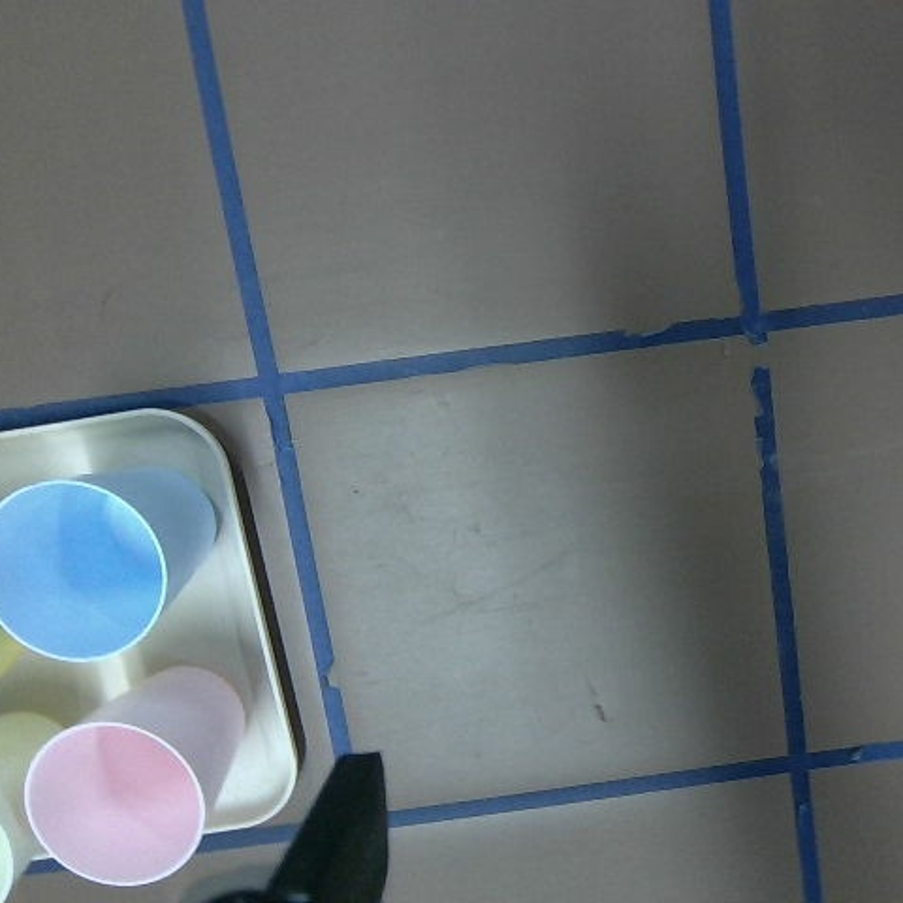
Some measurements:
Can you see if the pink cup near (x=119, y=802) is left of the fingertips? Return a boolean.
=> true
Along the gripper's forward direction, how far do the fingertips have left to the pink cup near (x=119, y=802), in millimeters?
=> 209 mm
